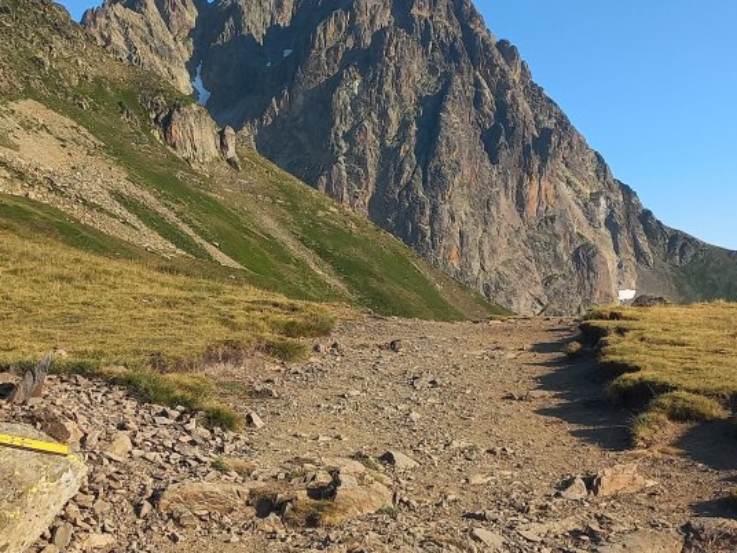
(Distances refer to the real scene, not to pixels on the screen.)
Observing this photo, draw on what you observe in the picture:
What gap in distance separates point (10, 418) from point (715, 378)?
22.0m

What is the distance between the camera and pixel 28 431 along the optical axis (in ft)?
38.4

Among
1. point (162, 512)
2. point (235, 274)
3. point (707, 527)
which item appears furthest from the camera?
point (235, 274)

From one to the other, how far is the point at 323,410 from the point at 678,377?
1233cm

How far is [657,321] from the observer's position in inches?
1598

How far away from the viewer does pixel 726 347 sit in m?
32.9

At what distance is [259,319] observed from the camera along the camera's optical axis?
33705mm

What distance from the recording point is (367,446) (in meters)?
18.2

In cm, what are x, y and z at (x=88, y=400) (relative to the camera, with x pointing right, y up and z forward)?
(-691, -306, 1673)

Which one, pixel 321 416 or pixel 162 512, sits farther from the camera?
pixel 321 416

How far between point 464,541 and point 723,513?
20.7 ft

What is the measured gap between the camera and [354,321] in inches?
1591

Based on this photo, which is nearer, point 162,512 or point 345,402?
point 162,512

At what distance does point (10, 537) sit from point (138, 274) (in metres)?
35.1

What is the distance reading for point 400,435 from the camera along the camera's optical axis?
19.6m

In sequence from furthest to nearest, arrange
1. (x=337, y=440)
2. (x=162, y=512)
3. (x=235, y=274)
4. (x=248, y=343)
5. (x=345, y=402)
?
1. (x=235, y=274)
2. (x=248, y=343)
3. (x=345, y=402)
4. (x=337, y=440)
5. (x=162, y=512)

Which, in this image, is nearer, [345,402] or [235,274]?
[345,402]

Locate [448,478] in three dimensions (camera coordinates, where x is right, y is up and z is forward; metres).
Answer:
(1.71, -4.55, 16.56)

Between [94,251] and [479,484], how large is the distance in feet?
143

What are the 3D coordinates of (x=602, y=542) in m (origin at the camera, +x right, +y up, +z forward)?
(4.12, -4.78, 13.60)

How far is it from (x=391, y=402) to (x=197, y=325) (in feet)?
35.9

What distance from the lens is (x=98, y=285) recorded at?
37575 mm

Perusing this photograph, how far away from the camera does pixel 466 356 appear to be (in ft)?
112
